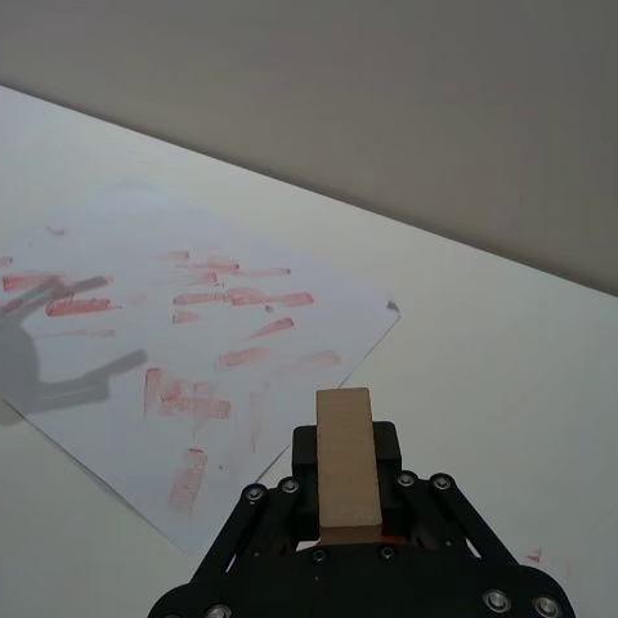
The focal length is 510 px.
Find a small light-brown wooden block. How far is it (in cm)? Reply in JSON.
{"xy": [348, 469], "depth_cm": 14.5}
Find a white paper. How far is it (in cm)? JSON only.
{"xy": [193, 361], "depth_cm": 31.6}
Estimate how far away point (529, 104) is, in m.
0.347
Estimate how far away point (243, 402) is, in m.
0.296
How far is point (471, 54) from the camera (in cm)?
34.7
